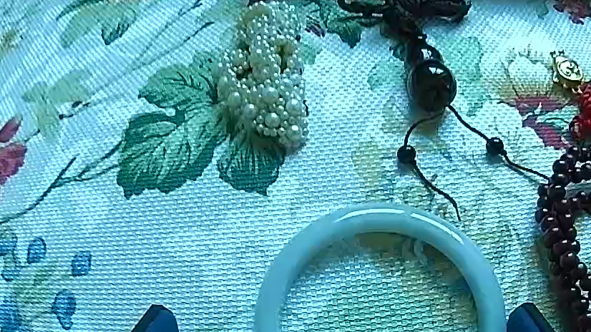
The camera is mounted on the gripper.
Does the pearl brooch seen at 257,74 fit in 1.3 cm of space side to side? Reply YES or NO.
NO.
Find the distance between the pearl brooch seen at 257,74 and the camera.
That's 15.2 cm.
